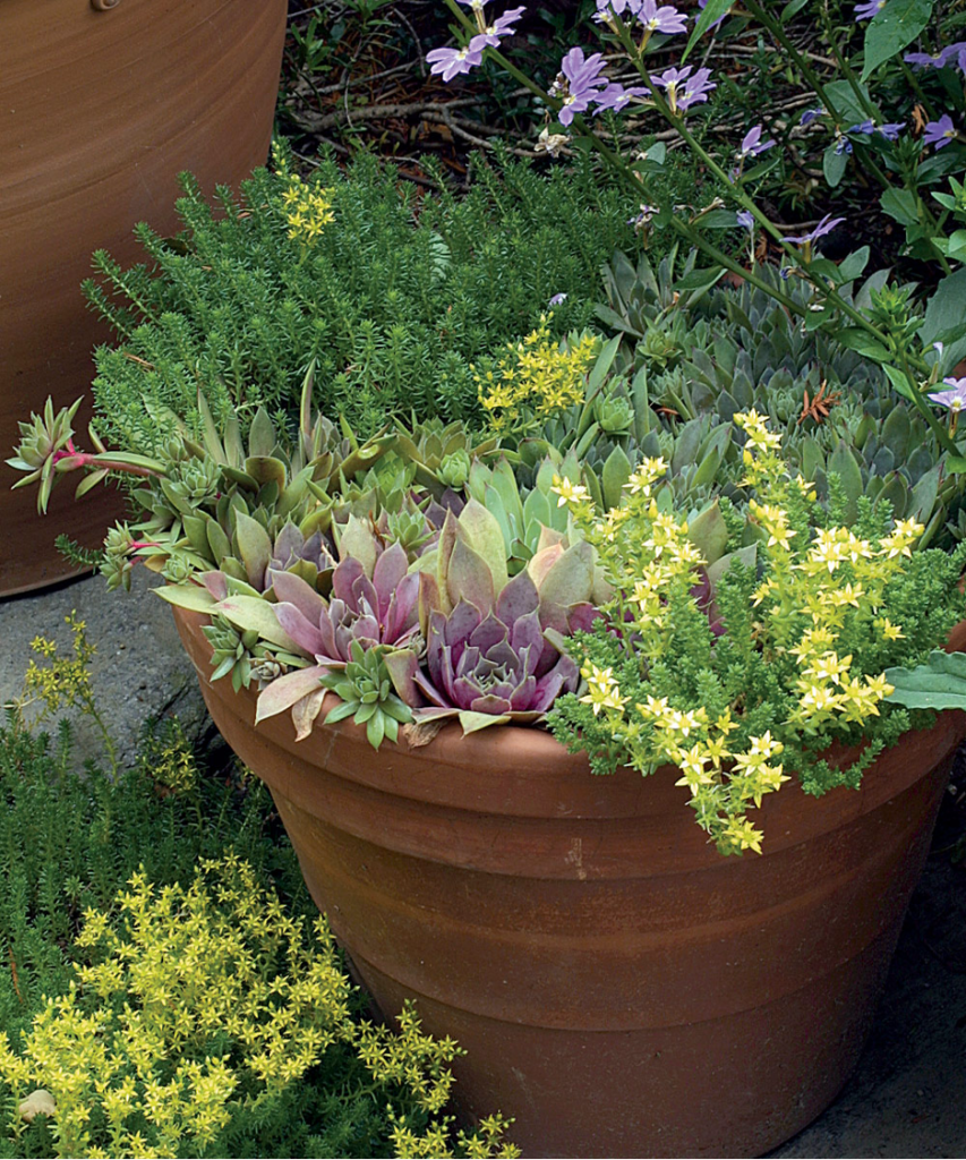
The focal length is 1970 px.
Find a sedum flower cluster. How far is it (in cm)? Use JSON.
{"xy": [535, 380], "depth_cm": 111.7}
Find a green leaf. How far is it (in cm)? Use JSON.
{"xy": [256, 620], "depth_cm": 101.3}
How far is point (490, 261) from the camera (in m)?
1.226
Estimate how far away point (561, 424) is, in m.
1.157
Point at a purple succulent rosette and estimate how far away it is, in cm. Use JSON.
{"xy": [494, 628], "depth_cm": 98.4}
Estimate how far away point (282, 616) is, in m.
1.001
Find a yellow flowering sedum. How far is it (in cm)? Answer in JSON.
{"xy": [757, 640], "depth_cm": 94.7}
